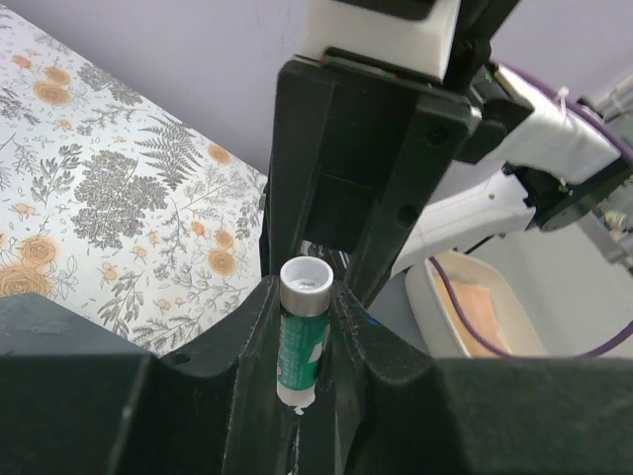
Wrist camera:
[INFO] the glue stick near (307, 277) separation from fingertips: 11 mm
